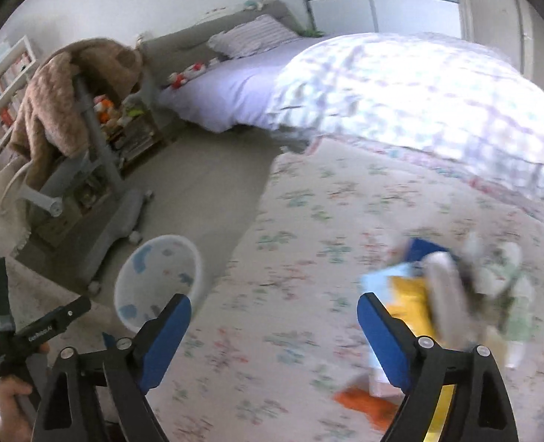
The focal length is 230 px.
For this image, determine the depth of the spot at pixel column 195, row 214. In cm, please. 89.8 centimeters
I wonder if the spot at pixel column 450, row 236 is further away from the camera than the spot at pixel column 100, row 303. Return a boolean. false
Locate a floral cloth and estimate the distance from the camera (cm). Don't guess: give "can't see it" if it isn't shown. column 310, row 270, 27.1 centimeters
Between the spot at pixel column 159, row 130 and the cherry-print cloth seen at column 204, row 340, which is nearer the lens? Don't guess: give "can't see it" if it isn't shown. can't see it
